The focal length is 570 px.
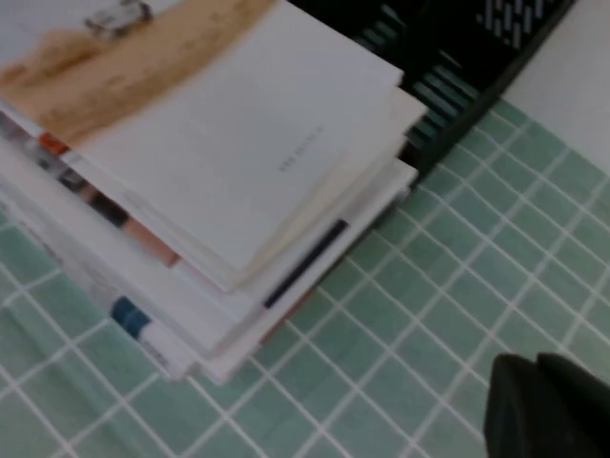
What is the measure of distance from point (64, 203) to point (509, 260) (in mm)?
360

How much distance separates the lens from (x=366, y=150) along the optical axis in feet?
1.197

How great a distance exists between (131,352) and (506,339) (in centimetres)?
27.7

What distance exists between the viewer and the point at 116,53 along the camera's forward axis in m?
0.347

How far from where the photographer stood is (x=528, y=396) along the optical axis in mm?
93

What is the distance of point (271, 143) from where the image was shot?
341mm

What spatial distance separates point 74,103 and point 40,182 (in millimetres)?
49

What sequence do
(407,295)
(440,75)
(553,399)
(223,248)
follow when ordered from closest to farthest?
(553,399) → (223,248) → (407,295) → (440,75)

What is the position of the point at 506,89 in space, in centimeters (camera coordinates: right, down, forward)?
(21.6, -15.2, 60.1)

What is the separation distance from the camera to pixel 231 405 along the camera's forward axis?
1.155 ft

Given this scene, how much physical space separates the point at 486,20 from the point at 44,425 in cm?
53.8

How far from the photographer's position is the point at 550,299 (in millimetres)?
481

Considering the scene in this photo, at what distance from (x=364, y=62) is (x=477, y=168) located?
0.198 m

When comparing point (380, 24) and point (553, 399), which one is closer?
point (553, 399)

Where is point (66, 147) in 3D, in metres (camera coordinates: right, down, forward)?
(-0.119, -0.046, 0.300)

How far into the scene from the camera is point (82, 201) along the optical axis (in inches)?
11.61

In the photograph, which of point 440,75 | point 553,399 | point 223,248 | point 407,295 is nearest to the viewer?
point 553,399

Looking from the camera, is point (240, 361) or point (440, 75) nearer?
point (240, 361)

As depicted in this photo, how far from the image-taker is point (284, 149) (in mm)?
342

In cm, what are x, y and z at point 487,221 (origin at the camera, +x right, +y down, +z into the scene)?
(16.7, -1.2, 51.0)

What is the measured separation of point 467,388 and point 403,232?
0.433 feet

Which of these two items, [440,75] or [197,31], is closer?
[197,31]

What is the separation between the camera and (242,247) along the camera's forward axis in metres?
0.294
